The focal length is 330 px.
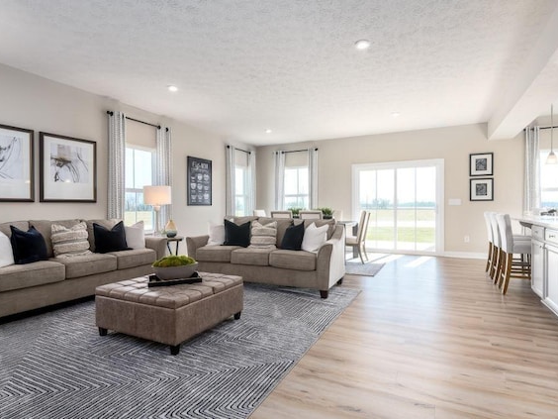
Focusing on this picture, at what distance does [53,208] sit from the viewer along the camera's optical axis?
426 centimetres

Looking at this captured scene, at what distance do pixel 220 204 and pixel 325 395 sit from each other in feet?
19.3

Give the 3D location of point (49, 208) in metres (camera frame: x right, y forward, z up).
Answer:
(-2.91, 4.21, 0.01)

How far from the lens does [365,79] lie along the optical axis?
4.18m

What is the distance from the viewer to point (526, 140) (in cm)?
614

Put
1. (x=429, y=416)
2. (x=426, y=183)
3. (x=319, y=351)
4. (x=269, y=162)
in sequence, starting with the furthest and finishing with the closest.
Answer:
(x=269, y=162), (x=426, y=183), (x=319, y=351), (x=429, y=416)

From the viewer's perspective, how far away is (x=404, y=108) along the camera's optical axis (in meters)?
5.45

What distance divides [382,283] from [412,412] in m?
2.89

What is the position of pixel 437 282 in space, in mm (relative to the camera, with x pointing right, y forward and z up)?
(2176, 4569, -1004)

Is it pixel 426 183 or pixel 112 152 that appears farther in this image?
pixel 426 183

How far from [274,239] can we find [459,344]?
101 inches

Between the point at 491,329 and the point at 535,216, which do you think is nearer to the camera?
the point at 491,329

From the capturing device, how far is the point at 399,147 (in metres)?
7.27

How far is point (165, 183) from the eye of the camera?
19.1 feet

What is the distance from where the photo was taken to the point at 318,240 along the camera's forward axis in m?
4.25

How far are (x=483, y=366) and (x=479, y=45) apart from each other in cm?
292

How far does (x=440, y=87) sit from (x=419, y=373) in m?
3.80

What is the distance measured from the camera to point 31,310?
3.26 metres

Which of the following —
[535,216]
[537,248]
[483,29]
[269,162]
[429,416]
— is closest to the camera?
[429,416]

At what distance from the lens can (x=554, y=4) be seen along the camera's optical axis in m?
2.57

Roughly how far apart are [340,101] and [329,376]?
405cm

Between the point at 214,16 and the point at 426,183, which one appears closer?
the point at 214,16

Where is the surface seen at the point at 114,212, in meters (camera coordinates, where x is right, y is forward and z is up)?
(-2.43, 4.91, -0.04)
